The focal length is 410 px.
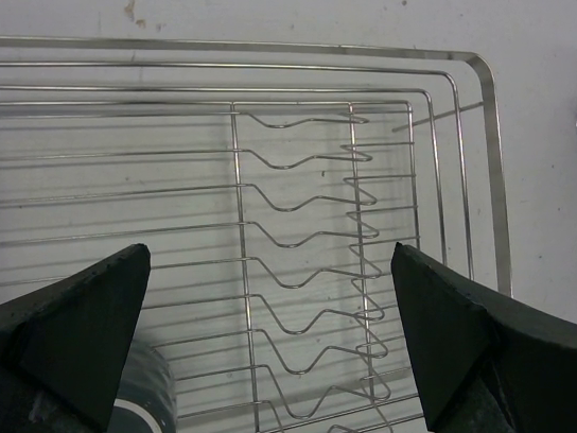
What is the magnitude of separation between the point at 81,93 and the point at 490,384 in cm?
35.1

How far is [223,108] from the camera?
36.4 centimetres

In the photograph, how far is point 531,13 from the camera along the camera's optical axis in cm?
46.9

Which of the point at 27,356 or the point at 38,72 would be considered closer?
the point at 27,356

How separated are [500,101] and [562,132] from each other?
0.317 ft

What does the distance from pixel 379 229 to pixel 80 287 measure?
336mm

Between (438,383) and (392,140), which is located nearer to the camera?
(438,383)

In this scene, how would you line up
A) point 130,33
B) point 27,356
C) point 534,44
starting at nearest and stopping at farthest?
1. point 27,356
2. point 130,33
3. point 534,44

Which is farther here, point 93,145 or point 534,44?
point 534,44

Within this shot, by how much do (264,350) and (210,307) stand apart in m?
0.064

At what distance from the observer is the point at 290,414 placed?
37.7 centimetres

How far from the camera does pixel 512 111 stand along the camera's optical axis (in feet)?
1.506

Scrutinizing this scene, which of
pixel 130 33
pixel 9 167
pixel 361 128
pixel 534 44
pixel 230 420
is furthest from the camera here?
pixel 534 44

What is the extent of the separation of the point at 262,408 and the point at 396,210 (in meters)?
0.224

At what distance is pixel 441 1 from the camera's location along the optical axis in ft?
1.418

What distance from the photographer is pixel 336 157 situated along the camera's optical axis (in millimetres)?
394

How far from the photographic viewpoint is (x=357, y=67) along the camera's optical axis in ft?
1.316

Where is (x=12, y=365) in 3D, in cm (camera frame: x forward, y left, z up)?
(7.7, 5.2, -2.8)

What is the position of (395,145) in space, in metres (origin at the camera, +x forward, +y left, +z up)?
(0.414, -0.107, 0.071)

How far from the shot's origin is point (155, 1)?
34.7 centimetres

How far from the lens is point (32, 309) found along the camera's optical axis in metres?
0.089

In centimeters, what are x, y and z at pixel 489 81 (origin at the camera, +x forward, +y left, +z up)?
(31.4, -15.5, 10.5)

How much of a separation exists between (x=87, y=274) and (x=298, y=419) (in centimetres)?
32.4
